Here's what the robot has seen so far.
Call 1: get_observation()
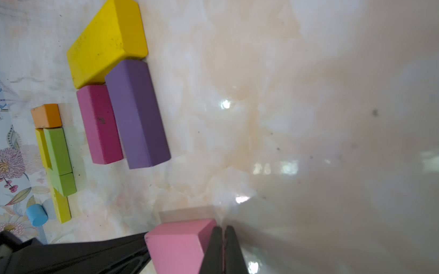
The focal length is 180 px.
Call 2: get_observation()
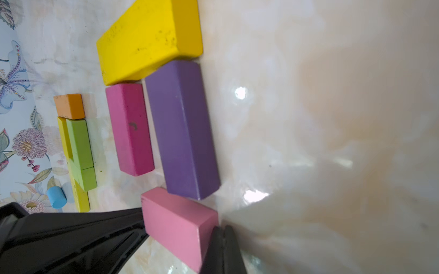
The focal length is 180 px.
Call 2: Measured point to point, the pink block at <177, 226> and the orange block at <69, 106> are 8.7 inches apart.
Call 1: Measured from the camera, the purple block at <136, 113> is 4.3 inches away.
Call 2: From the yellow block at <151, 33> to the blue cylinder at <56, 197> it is 22.9 inches.
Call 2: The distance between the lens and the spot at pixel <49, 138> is 19.8 inches.
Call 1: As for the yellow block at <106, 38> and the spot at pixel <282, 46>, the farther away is the yellow block at <106, 38>.
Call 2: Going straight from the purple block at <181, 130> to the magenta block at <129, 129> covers 2.4 inches.
